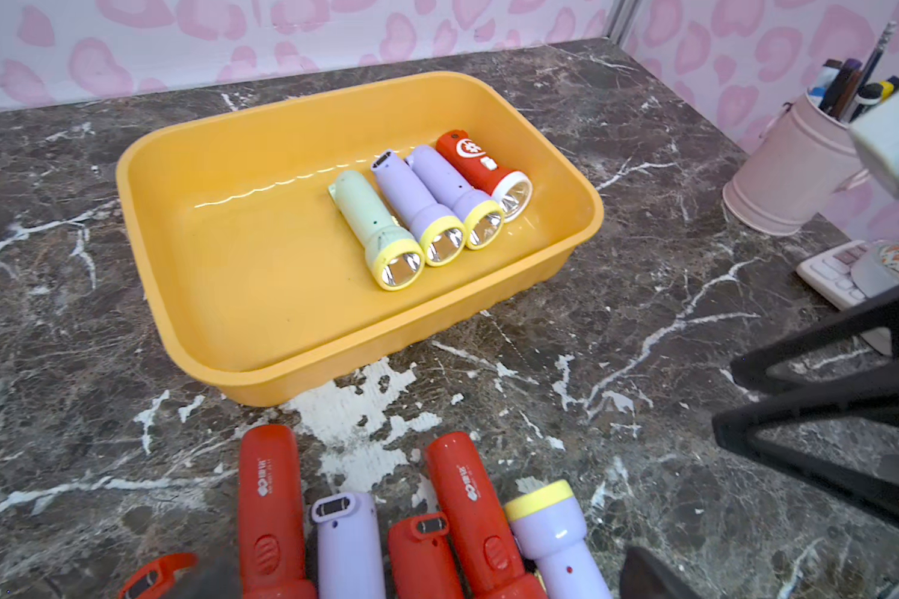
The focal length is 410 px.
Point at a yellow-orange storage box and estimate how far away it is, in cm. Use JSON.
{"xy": [249, 260], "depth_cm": 35.9}
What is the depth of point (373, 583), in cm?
22.3
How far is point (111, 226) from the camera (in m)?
0.368
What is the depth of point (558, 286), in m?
0.390
